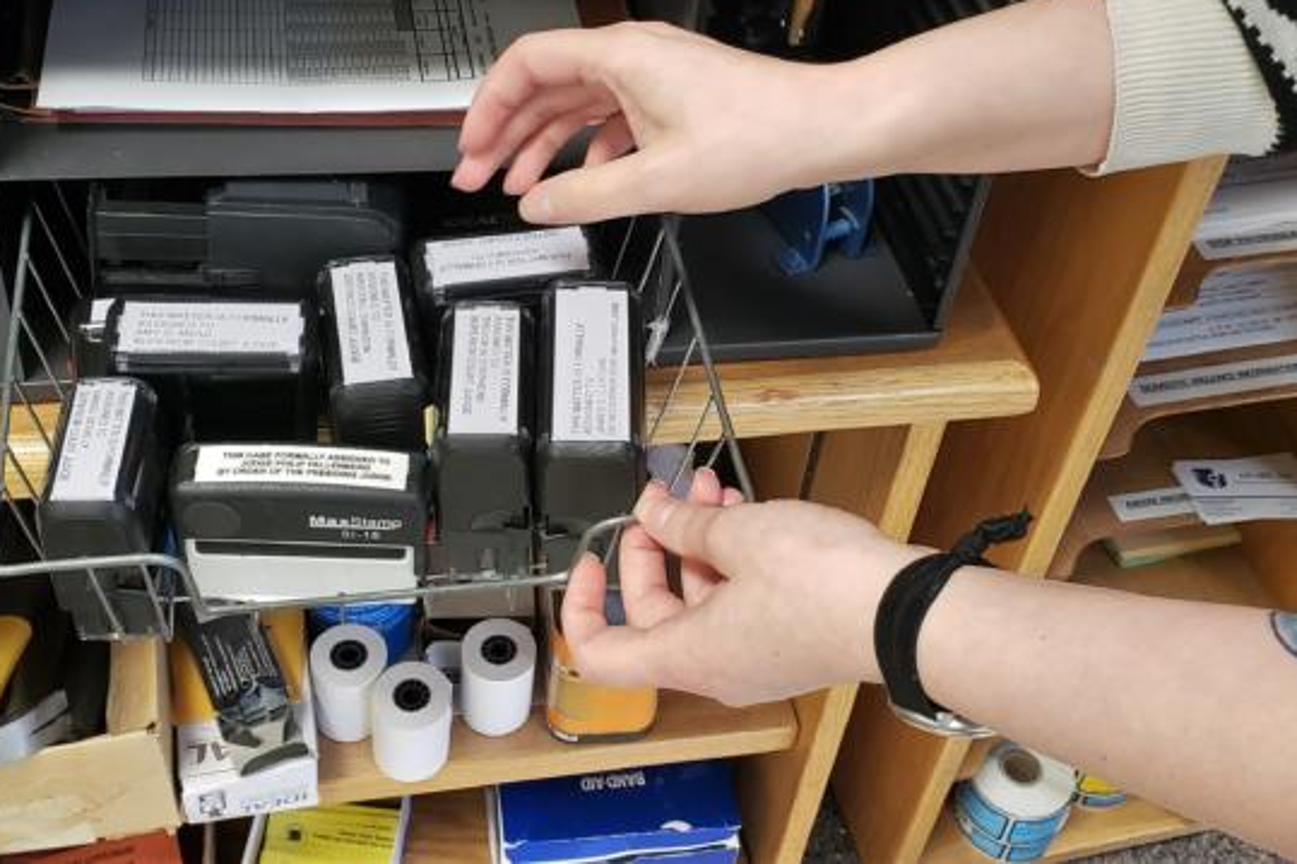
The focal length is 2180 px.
distance from camera to the printed document at pixel (289,18): 998 millimeters
